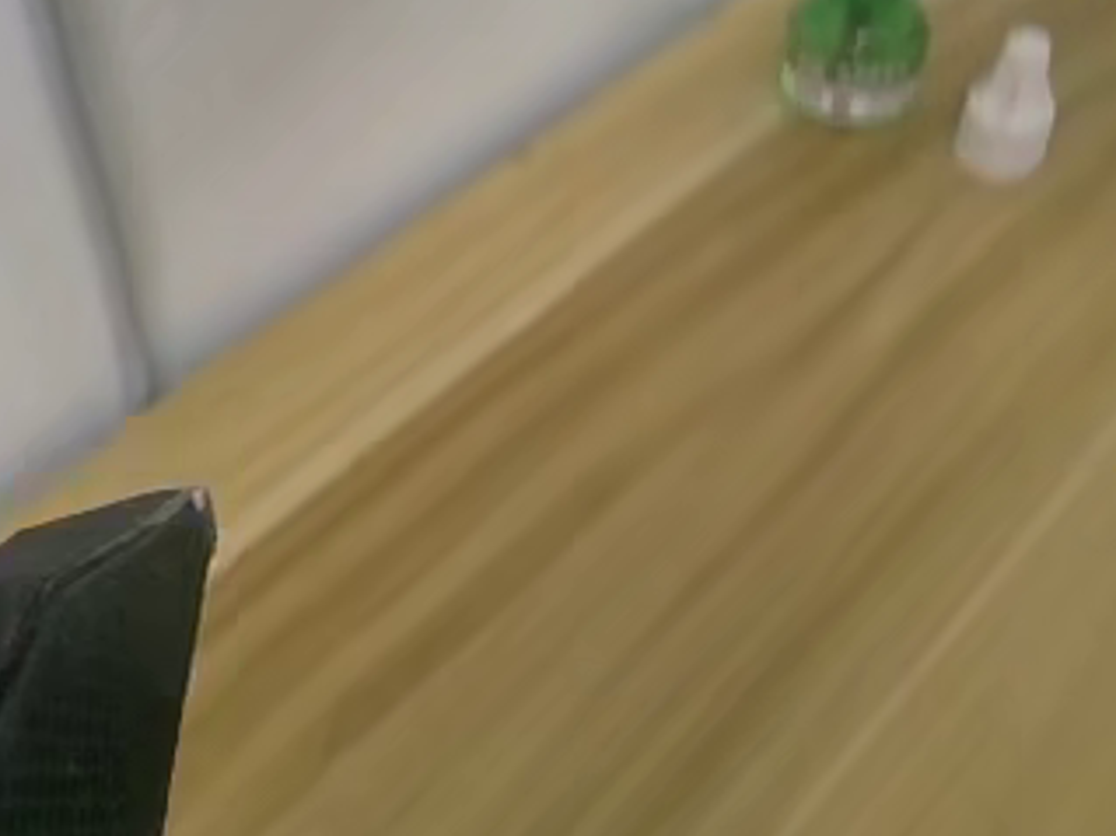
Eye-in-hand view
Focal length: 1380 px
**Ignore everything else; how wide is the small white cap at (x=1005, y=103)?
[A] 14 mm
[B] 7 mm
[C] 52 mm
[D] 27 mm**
D

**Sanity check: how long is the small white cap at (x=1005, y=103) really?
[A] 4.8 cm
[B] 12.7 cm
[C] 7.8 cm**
A

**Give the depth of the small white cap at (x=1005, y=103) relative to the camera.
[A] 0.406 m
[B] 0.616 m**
A

